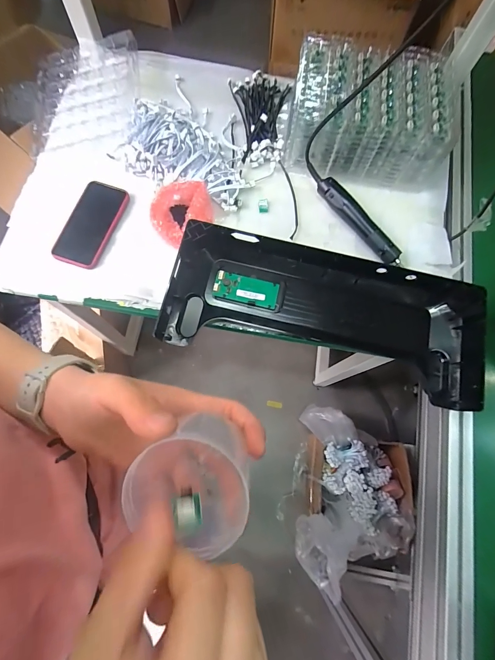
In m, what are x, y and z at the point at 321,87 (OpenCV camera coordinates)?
(0.133, -0.436, 0.581)

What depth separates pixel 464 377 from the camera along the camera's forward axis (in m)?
0.508

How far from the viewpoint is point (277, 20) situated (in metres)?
1.306

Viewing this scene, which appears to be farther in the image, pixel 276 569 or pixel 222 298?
pixel 276 569

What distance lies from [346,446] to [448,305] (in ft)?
2.026

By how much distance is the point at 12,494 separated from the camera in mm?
218

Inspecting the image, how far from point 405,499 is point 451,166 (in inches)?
37.22

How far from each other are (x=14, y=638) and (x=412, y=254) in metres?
0.698

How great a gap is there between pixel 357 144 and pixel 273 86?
0.838 feet

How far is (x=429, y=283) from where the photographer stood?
53.5cm

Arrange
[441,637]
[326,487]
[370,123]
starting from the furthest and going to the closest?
[326,487] > [370,123] > [441,637]

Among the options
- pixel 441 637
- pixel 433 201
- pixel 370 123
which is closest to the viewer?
pixel 441 637

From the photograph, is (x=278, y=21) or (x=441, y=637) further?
(x=278, y=21)

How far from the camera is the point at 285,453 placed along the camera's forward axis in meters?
1.239

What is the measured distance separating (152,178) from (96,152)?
109 mm

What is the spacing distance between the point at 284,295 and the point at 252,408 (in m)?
0.795

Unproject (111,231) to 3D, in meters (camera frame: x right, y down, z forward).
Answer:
(-0.240, -0.174, 0.569)

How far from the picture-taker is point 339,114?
548mm

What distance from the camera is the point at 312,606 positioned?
1107 millimetres

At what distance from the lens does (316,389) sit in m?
1.285

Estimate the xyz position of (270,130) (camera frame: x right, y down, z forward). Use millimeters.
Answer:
(46, -404, 653)

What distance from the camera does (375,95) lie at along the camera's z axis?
568 millimetres

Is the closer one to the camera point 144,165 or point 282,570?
point 144,165
